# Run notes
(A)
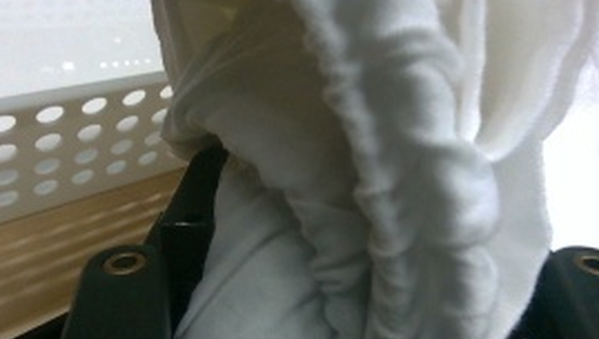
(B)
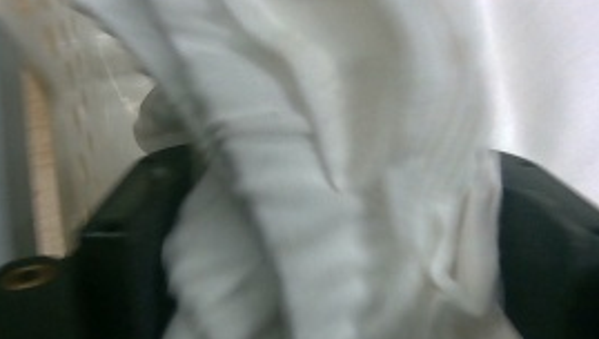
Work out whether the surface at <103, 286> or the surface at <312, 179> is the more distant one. surface at <312, 179>
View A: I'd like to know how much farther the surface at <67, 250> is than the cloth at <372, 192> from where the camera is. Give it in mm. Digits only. 139
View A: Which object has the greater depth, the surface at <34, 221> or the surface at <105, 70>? surface at <105, 70>
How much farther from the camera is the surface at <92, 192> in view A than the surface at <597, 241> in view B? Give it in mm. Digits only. 148
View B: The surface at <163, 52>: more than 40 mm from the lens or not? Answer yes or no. Yes
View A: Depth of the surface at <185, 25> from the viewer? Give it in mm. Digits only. 93
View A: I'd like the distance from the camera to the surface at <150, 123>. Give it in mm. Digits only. 197
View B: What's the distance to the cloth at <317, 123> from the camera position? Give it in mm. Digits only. 94
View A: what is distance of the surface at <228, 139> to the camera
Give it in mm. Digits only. 83
